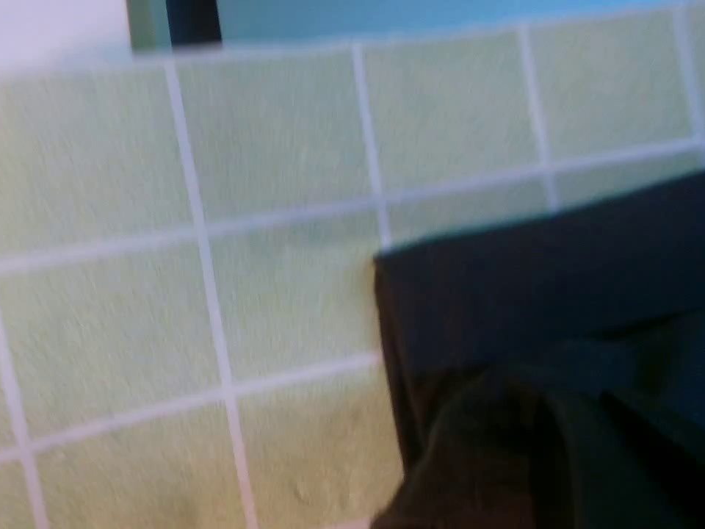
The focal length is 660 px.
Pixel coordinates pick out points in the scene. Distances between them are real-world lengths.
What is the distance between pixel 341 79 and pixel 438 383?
0.075 m

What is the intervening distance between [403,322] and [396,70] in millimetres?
60

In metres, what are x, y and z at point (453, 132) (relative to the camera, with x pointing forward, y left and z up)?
(0.160, -0.024, 0.032)

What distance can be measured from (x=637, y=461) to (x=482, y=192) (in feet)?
0.268

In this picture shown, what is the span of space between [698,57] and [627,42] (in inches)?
0.80

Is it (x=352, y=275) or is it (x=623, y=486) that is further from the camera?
(x=352, y=275)

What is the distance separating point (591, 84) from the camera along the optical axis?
0.170 metres

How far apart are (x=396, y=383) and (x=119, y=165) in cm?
8.0

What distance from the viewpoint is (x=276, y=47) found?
15.4 centimetres

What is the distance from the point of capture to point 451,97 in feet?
0.528

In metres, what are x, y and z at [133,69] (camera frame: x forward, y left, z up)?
(0.144, 0.048, 0.042)

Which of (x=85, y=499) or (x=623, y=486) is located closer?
(x=623, y=486)

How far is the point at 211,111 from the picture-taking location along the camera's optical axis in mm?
149

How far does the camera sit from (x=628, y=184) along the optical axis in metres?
0.171

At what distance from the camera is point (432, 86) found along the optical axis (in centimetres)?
16.0

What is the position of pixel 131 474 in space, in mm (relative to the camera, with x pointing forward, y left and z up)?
(142, 48, -45)

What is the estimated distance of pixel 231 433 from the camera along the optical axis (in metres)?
0.148

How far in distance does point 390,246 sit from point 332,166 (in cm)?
2.3

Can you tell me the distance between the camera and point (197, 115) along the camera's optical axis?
0.148 meters

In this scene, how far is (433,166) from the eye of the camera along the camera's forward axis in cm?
15.9
